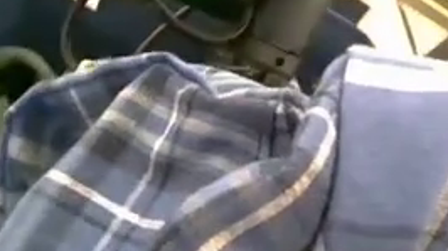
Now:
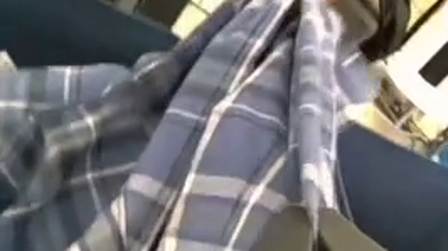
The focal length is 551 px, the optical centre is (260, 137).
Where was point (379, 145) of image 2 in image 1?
out of view
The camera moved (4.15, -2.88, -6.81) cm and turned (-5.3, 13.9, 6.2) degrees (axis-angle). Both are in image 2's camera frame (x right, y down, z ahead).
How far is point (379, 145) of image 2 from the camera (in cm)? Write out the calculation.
Same point in image 1: out of view, so can't triangulate
Depth by eye ≈ 60.3 cm
